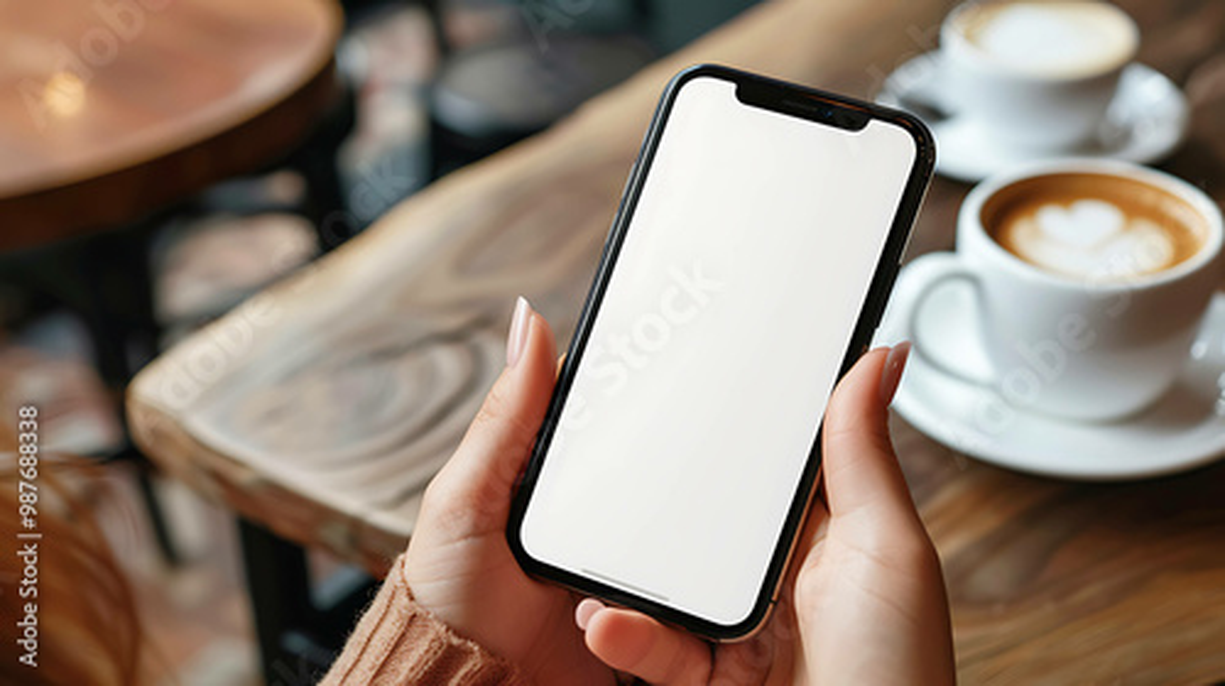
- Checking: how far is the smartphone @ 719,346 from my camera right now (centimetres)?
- 54.7 cm.
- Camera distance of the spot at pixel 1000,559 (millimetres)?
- Roughly 570 mm from the viewpoint.
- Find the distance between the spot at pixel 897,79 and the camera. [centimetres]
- Somewhere near 77.0 cm.
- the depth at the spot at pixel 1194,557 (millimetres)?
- Roughly 567 mm from the viewpoint.
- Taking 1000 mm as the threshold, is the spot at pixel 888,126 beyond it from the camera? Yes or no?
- No.
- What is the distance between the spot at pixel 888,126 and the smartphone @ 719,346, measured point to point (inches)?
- Close to 3.1 in.
